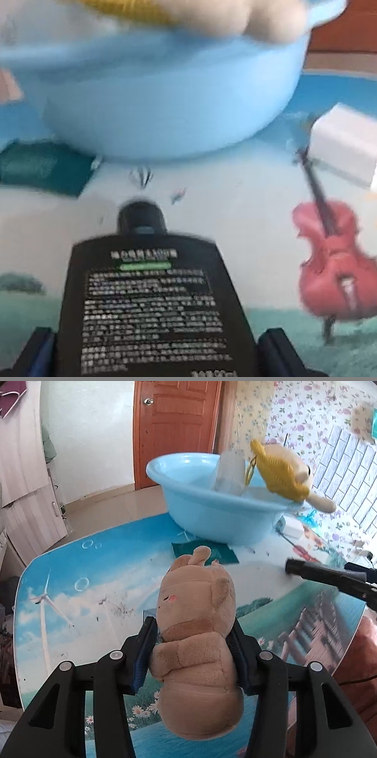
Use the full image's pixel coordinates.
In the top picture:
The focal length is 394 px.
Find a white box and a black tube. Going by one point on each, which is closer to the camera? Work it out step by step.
White box: at (354, 140), depth ~ 19.3 cm
Black tube: at (150, 310), depth ~ 10.2 cm
Comparison: 10.2 < 19.3
Answer: black tube
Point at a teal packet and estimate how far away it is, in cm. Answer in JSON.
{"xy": [36, 166], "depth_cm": 24.4}
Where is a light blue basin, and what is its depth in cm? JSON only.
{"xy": [164, 100], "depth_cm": 18.6}
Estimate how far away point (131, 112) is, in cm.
19.5
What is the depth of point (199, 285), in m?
0.110
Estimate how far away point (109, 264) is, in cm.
11.6
